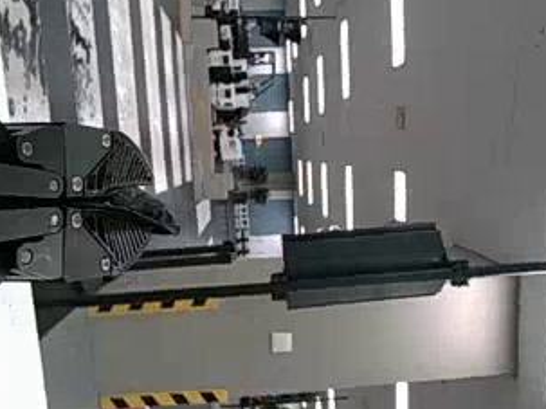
larger camera distance the spot at (354, 123) or the spot at (418, 186): The spot at (354, 123)
larger camera distance the spot at (208, 384) or the spot at (154, 47): The spot at (154, 47)
larger camera distance the spot at (422, 361) or the spot at (280, 62): The spot at (280, 62)
camera depth of the spot at (188, 370): 7.7ft
the spot at (354, 123) / the spot at (154, 47) distance: 10.0ft
